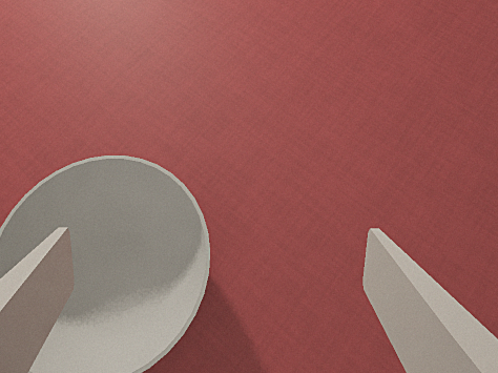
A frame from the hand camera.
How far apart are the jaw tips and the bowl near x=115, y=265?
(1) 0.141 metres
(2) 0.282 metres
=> 2
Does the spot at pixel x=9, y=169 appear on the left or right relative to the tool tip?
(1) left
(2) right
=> 1
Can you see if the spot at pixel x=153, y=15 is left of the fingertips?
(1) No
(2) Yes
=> 2
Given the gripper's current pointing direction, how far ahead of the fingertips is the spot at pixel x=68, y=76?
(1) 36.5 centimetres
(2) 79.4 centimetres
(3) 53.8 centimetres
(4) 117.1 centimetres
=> 1
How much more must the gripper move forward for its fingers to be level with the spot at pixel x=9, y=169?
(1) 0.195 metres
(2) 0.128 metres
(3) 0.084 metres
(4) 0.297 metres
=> 4
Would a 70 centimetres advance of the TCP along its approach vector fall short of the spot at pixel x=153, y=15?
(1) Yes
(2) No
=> 2
